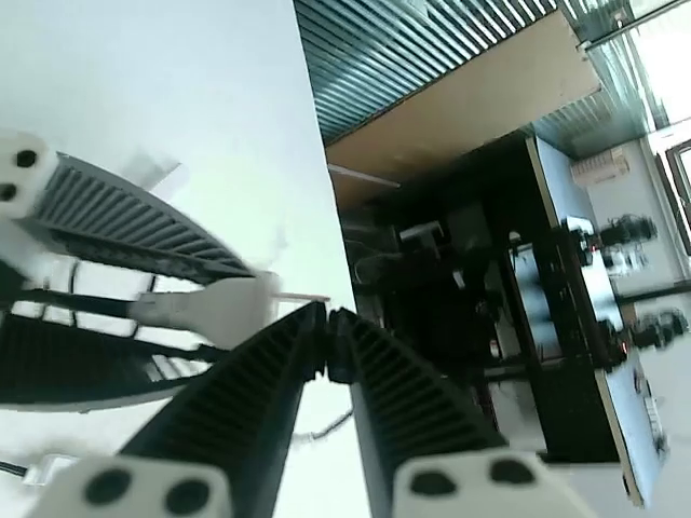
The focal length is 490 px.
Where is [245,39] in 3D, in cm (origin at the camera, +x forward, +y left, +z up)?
(65.0, 12.5, 28.1)

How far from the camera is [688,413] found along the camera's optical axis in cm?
158.9

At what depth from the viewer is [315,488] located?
0.459 m

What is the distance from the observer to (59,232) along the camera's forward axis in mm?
153

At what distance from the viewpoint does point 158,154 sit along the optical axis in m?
0.480

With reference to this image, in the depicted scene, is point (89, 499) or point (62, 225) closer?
point (89, 499)

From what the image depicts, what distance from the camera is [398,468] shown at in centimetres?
7.9

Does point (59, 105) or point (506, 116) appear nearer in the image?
point (59, 105)

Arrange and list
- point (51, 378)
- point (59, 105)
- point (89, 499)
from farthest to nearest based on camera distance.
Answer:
point (59, 105) → point (51, 378) → point (89, 499)

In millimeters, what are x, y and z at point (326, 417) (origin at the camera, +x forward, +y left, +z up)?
(495, 14, -167)

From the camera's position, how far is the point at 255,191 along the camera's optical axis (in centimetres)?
56.5

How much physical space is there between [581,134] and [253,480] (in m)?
1.691

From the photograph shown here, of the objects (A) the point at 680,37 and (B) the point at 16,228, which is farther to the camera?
(A) the point at 680,37

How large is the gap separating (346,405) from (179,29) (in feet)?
1.504

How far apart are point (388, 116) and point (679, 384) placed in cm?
131.1

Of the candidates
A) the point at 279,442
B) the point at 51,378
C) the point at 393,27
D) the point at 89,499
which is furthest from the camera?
the point at 393,27

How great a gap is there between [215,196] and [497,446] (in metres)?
0.468

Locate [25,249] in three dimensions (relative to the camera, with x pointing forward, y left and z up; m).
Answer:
(0.153, 0.098, 0.001)

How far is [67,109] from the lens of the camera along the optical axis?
1.399 feet

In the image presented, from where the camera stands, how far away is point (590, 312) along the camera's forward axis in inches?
52.35

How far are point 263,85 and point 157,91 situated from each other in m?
0.175

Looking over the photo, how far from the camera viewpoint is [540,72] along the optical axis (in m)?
1.157

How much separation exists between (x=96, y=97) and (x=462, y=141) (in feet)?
3.690
